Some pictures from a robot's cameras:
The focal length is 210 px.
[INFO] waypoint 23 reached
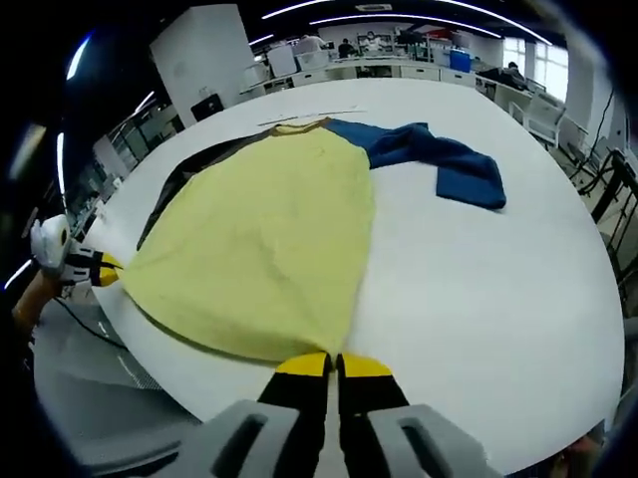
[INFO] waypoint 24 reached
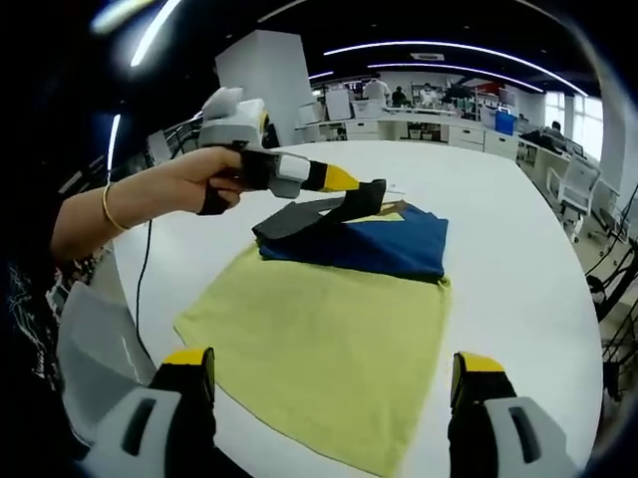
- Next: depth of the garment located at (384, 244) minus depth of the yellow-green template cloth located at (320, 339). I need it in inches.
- 3.7 inches
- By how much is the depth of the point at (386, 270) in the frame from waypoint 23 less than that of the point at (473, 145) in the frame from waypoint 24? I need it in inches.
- 54.5 inches
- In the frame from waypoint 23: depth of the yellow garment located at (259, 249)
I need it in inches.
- 7.2 inches
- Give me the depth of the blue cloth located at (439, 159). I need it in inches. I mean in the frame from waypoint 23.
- 9.0 inches
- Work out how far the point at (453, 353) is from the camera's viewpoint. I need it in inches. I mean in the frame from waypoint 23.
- 4.5 inches
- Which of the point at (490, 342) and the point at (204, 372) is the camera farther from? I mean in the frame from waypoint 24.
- the point at (490, 342)
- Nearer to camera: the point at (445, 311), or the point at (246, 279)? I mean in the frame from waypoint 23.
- the point at (445, 311)
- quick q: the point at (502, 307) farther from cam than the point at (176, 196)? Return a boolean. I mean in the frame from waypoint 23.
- false
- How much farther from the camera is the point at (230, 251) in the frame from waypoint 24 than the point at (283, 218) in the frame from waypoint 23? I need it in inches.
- 7.4 inches
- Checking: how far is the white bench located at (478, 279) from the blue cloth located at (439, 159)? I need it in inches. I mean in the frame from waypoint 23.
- 6.8 inches
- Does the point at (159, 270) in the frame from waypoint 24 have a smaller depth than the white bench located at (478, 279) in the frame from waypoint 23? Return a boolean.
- false
